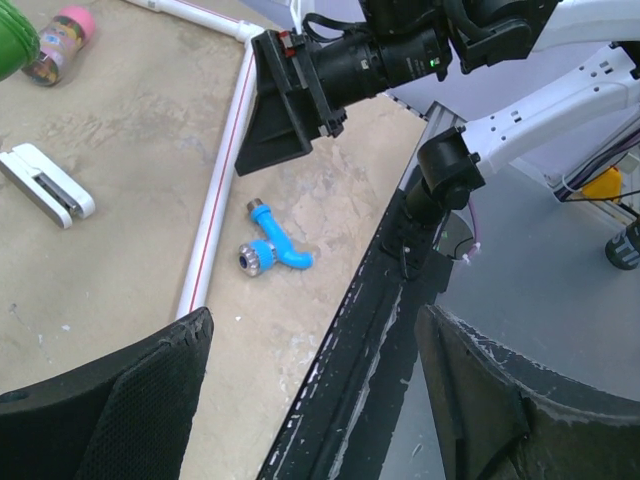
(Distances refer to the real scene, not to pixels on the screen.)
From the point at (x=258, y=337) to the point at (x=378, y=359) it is 0.142 metres.
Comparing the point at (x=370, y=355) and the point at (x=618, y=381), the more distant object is the point at (x=618, y=381).
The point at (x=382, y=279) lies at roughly 0.569 metres from the camera.
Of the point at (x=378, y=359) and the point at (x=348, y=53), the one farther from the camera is the point at (x=378, y=359).
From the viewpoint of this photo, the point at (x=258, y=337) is 0.478 metres away.
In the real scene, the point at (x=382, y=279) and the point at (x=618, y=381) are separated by 0.400 metres, point to point.
